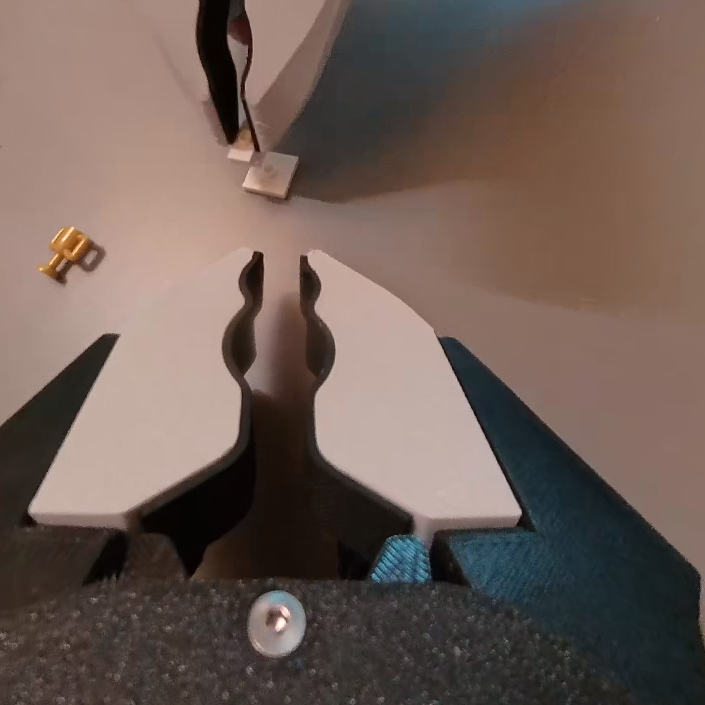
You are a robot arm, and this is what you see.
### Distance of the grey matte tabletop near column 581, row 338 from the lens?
~5.8 inches

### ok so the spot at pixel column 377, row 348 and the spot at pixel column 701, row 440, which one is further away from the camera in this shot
the spot at pixel column 701, row 440

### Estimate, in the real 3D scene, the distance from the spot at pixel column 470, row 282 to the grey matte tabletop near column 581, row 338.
~1.3 inches

